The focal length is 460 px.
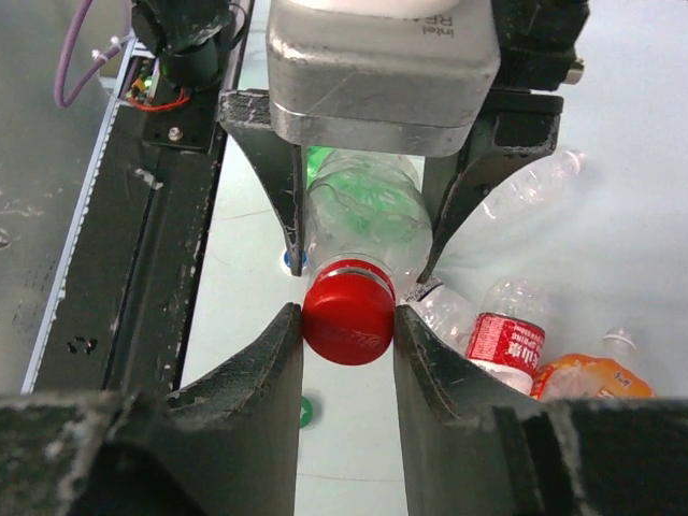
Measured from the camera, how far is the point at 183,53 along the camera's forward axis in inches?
17.96

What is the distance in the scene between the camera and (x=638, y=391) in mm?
410

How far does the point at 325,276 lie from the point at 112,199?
15.98 inches

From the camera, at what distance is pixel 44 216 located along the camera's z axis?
0.46m

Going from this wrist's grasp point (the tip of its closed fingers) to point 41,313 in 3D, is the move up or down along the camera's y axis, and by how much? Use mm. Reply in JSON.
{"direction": "down", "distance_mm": 34}

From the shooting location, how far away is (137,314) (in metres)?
0.44

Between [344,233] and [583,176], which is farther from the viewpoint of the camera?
[583,176]

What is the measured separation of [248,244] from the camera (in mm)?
479

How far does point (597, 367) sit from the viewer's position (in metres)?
0.42

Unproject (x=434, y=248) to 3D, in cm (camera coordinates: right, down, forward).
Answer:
(4.3, -0.4, 21.7)

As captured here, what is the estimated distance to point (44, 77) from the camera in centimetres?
51.6

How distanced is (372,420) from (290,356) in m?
0.34

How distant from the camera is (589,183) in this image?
546 mm

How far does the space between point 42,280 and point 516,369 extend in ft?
1.48

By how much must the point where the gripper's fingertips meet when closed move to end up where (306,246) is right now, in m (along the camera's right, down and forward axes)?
(-0.017, -0.023, 0.043)

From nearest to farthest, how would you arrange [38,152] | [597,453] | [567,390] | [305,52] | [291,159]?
[597,453], [305,52], [291,159], [567,390], [38,152]

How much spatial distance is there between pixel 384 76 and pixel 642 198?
0.59m

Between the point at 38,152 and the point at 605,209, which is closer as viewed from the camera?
the point at 38,152

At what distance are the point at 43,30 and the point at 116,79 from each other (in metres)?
0.11

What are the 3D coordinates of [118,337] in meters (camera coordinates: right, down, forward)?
(-0.211, 0.074, 0.435)

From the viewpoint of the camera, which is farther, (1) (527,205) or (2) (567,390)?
(1) (527,205)

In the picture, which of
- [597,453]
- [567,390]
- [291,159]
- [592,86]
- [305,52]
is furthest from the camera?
[592,86]

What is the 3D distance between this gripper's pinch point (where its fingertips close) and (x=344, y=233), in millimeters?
41

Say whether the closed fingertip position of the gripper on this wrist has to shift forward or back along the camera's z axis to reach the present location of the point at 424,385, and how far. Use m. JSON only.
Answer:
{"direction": "back", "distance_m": 0.062}

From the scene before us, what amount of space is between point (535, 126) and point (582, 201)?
456 mm

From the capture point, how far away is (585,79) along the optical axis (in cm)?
59.9

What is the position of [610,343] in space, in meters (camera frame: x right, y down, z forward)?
(0.271, 0.087, 0.464)
